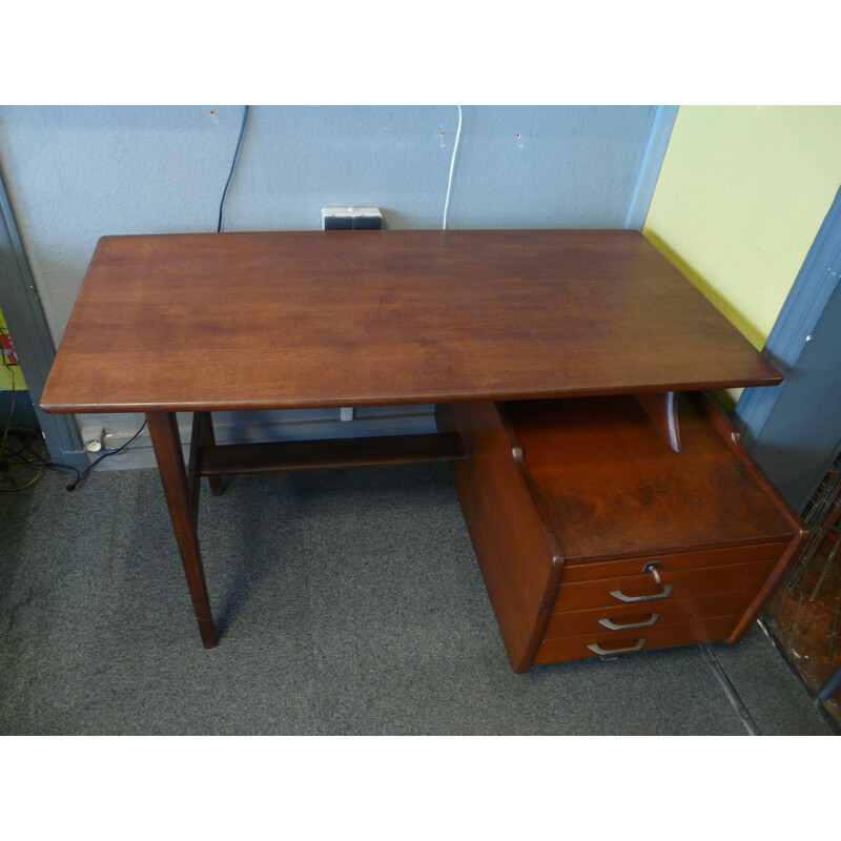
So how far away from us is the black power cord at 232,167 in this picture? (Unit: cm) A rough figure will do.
About 225cm.

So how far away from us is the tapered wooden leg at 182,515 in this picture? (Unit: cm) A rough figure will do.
About 200cm.

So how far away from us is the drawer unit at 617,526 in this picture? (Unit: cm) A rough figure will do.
About 194cm.

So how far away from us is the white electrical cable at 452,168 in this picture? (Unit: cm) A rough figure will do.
About 234cm.

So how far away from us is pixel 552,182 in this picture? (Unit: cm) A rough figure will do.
About 240cm.

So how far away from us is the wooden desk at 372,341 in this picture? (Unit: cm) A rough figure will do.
About 192cm.

